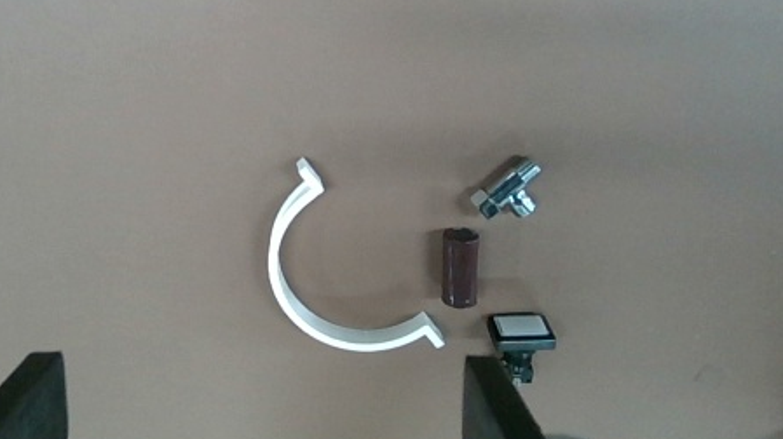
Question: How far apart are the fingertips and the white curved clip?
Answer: approximately 43.2 centimeters

